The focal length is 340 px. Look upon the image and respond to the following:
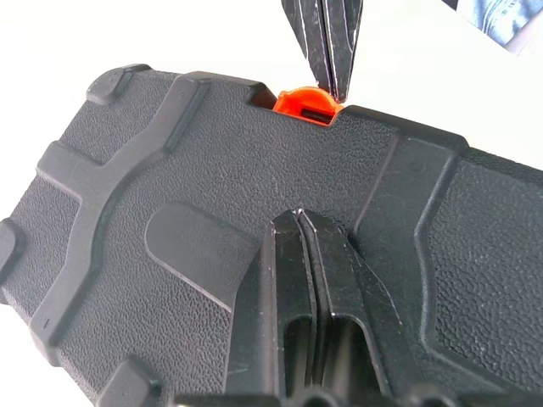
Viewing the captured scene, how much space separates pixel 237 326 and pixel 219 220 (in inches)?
2.34

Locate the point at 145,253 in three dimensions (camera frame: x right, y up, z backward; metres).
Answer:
(-0.046, -0.018, -0.123)

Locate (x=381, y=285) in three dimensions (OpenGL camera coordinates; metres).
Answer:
(0.025, -0.018, -0.075)

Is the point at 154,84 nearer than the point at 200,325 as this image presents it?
No

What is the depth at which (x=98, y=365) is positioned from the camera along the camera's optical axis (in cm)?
11.8

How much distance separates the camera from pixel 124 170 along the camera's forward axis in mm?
146

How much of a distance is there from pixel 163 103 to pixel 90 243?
6.9cm

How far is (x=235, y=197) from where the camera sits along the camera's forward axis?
11.8cm

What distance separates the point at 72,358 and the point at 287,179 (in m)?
0.11

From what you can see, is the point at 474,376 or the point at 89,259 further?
the point at 89,259

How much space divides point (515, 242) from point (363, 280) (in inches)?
1.90

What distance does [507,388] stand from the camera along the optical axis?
7.6 centimetres

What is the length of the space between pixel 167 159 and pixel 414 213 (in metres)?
0.10

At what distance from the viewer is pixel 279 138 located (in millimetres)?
120

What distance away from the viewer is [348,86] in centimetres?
11.5

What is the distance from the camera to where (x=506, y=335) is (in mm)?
81

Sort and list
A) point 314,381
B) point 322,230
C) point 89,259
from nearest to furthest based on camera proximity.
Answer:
point 314,381
point 322,230
point 89,259

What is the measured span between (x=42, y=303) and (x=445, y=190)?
16.1 cm

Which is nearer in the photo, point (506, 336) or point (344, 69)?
point (506, 336)

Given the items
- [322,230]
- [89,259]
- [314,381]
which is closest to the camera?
[314,381]

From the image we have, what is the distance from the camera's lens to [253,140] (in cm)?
12.4

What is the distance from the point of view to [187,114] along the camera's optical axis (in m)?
0.14

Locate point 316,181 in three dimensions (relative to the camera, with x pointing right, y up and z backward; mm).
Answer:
(15, 8, -109)
